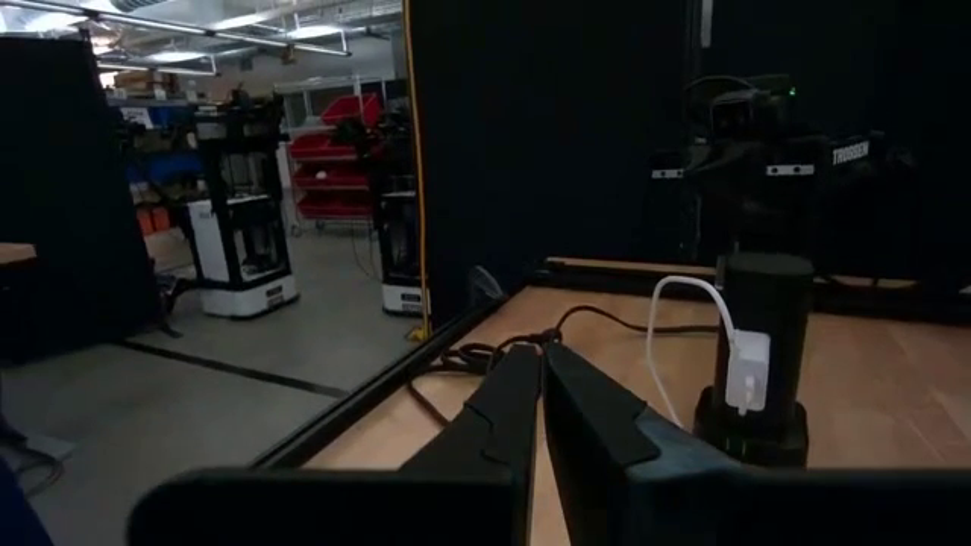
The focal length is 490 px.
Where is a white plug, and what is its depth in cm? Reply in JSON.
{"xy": [747, 381], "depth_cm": 33.8}
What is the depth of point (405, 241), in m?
2.945
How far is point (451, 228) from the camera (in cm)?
154.9
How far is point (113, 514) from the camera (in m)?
1.526
